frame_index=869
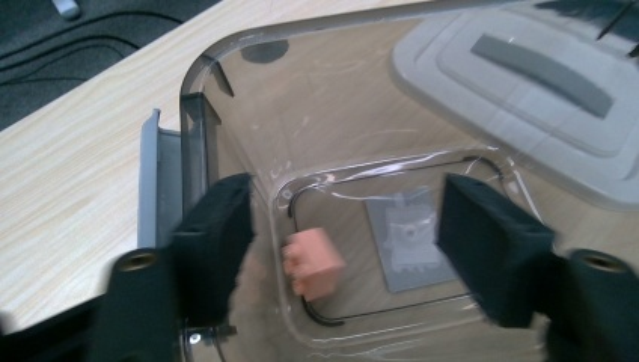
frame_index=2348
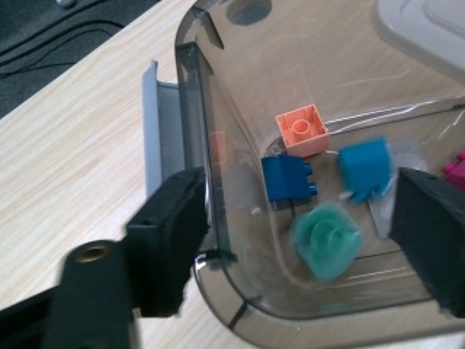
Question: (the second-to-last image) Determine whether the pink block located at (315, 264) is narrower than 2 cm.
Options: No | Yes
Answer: No

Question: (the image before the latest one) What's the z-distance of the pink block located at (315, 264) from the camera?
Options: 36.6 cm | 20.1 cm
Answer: 20.1 cm

